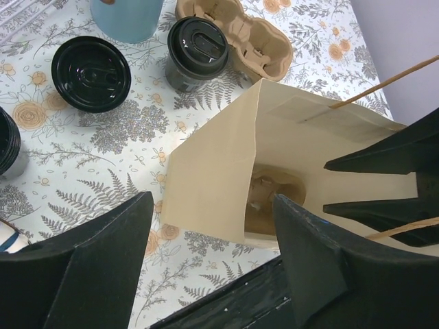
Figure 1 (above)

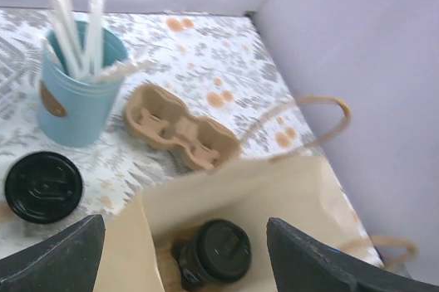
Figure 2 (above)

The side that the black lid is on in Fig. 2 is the left.
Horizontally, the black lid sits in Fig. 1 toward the left.
